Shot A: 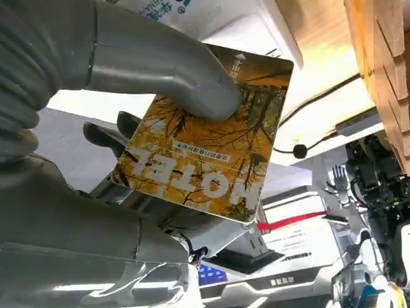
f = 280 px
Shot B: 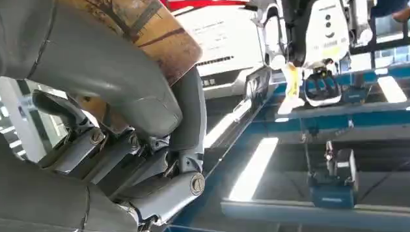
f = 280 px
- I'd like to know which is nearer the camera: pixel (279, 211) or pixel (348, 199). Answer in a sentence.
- Between pixel (279, 211) and pixel (348, 199), the lens is nearest to pixel (348, 199).
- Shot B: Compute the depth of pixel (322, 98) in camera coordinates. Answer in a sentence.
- The distance between the camera and pixel (322, 98) comes out to 193 cm.
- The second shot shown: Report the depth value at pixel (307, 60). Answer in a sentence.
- Measured from the camera, pixel (307, 60) is 178 cm away.
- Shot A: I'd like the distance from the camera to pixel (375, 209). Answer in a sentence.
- The distance between the camera and pixel (375, 209) comes out to 183 cm.
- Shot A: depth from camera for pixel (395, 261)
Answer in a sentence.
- The z-distance from the camera to pixel (395, 261) is 167 cm.
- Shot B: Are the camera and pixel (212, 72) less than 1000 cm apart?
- yes
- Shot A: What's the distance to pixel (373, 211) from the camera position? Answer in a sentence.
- Seen from the camera, pixel (373, 211) lies at a depth of 183 cm.
